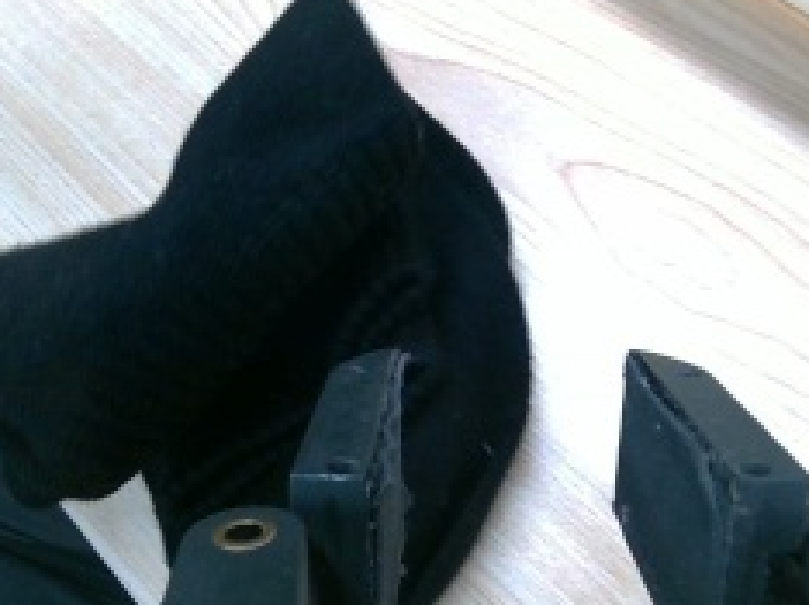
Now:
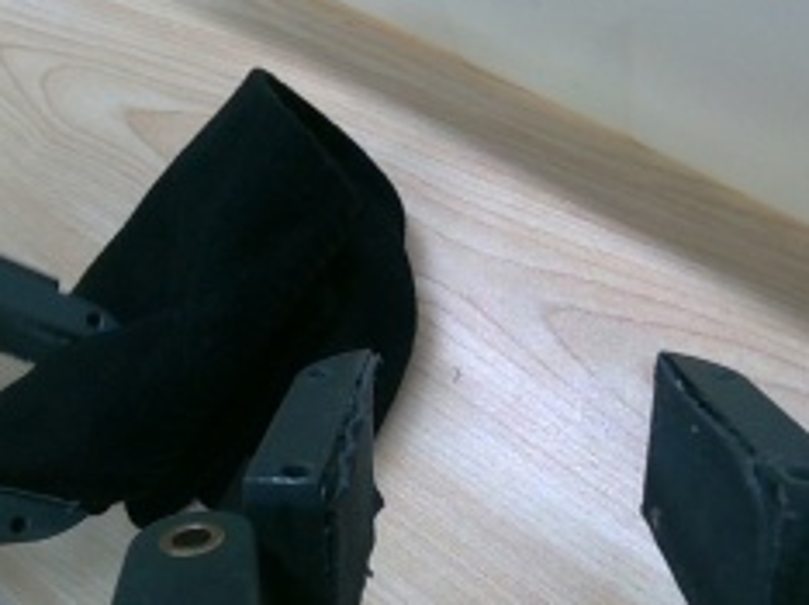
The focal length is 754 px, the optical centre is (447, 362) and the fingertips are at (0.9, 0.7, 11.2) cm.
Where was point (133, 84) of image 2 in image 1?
[392, 14]
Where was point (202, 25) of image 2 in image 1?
out of view
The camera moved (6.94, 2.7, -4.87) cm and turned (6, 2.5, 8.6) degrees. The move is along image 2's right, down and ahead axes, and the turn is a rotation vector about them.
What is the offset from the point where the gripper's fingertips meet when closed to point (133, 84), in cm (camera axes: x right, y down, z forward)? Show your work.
Same point in image 1: (392, 14)
Lens distortion: small
With the camera's turn undone = (392, 14) rotated by (-6, -2.5, -8.6) degrees = (318, 118)
Parallax in x = 318 - 133 = 185 px
Pixels from centre = 318 - 447 = -129 px
Depth = (focal length * move right - pixels from centre * move ahead) / parallax = (754 * 6.94 - (-129) * (-4.87)) / 185 = (5232.76 - 628.23) / 185 = 4604.53 / 185 = 24.9 cm
Right of the camera = (x - centre x) * depth / focal length = (133 - 447) * 24.9 / 754 = -10.4 cm
Down from the camera = (y - centre y) * depth / focal length = (84 - 362) * 24.9 / 754 = -9.2 cm
Offset = (right, down, depth) - fingertips = (-10.4, -9.2, 24.9) - (0.9, 0.7, 11.2) = (-11.3, -9.9, 13.7) cm
Is that point where the fingertips would close? no
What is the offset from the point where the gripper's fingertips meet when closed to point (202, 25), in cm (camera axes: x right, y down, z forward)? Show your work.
Same point in image 1: out of view, so can't triangulate
Estimated depth ~ 25.0 cm
Right of the camera = (x - centre x) * depth / focal length = (202 - 447) * 25.0 / 754 = -8.1 cm
Down from the camera = (y - centre y) * depth / focal length = (25 - 362) * 25.0 / 754 = -11.2 cm
Offset = (right, down, depth) - fingertips = (-8.1, -11.2, 25.0) - (0.9, 0.7, 11.2) = (-9.0, -11.9, 13.8) cm
Is that point where the fingertips would close? no
